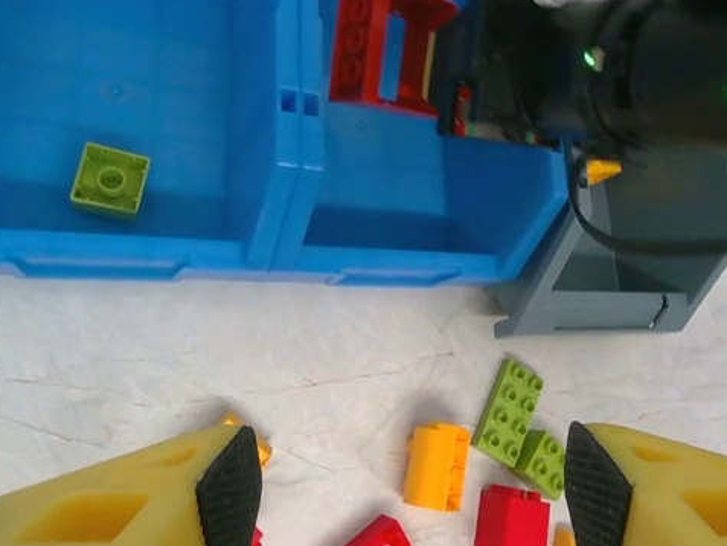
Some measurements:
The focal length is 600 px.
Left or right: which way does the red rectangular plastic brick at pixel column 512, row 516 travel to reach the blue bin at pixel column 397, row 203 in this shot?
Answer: left
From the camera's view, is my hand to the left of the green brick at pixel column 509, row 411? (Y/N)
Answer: Y
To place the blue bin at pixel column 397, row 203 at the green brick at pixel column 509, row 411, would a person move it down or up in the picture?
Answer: down
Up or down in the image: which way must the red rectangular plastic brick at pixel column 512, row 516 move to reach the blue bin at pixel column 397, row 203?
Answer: up
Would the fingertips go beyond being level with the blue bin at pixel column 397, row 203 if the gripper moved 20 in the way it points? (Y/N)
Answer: Y
